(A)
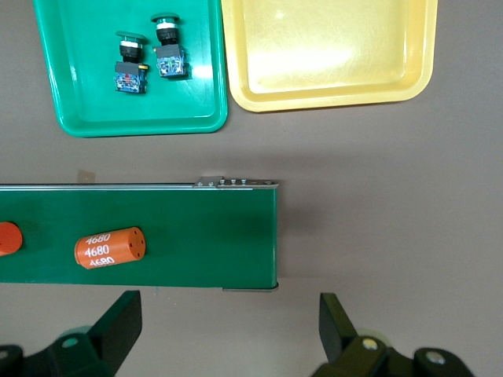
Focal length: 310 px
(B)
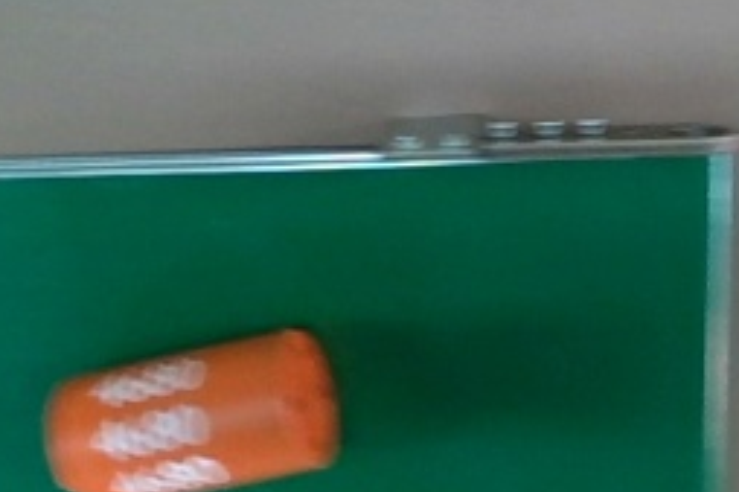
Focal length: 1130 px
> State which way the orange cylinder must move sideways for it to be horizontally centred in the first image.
Right.
